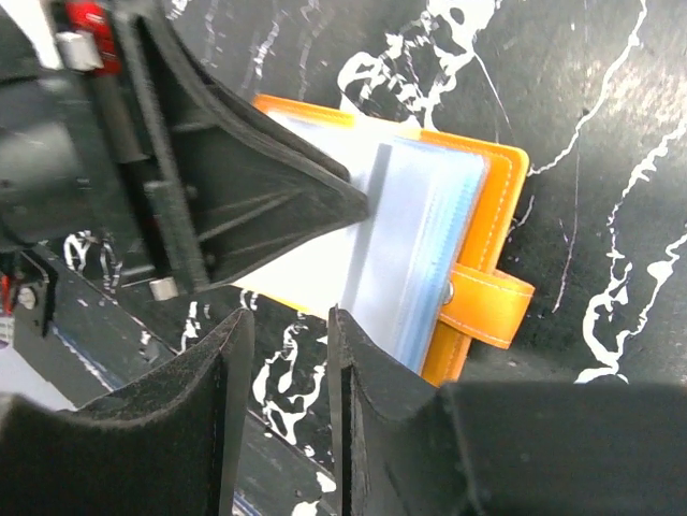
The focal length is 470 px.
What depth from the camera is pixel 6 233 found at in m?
0.148

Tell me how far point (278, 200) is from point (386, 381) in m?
0.111

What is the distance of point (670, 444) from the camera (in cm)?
3.2

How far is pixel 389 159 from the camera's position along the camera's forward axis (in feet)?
0.663

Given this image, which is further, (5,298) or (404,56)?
(5,298)

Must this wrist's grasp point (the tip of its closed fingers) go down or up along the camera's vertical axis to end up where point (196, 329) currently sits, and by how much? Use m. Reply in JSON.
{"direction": "down", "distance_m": 0.028}

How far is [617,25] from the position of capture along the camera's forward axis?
171 mm

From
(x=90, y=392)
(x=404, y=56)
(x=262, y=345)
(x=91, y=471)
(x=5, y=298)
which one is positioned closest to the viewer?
(x=91, y=471)

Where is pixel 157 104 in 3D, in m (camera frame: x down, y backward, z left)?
(-0.046, -0.137, 0.056)

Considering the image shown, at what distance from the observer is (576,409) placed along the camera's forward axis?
3.4cm

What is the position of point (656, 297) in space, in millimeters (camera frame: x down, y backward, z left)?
(15, -179, -115)

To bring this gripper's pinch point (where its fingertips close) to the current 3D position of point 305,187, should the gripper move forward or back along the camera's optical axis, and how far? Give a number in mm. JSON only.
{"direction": "forward", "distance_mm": 39}

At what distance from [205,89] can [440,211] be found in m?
0.089

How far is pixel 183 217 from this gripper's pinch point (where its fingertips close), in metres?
0.050

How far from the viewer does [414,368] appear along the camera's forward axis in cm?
18.1

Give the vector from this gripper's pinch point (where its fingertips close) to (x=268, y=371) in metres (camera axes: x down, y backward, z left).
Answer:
(0.049, -0.128, 0.027)

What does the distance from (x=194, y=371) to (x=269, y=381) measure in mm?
195

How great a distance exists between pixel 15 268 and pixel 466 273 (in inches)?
16.19

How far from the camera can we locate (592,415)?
0.110ft

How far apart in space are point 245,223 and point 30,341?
35.6cm

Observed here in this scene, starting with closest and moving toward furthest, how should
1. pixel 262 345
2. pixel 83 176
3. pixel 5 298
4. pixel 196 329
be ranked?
pixel 83 176 < pixel 262 345 < pixel 196 329 < pixel 5 298

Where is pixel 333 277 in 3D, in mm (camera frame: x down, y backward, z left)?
(10, -235, 6)

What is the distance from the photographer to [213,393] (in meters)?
0.095

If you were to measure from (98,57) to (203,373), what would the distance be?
3.83 inches

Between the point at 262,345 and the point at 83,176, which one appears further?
the point at 262,345

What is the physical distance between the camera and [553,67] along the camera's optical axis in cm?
18.3
